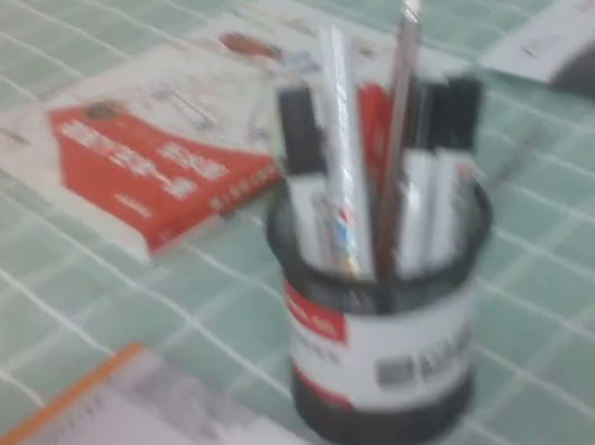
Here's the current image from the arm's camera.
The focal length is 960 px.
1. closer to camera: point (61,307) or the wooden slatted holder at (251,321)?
Can't see any wooden slatted holder
2. Depth reading at the holder at (379,345)? Measure in centimeters.
36.8 cm
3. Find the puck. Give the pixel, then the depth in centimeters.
Not in view
